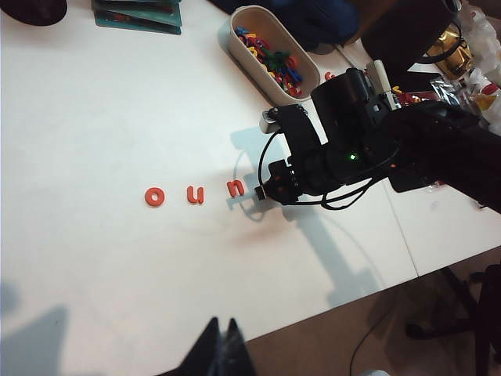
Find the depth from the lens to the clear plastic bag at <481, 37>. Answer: 96.2 centimetres.
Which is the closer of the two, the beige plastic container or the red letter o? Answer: The red letter o.
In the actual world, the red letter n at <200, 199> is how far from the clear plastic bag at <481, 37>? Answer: 93.2 centimetres.
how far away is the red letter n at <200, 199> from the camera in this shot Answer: 49.2 centimetres.
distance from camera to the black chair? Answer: 137.5 centimetres.
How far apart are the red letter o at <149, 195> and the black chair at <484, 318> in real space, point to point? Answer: 145.3 centimetres.
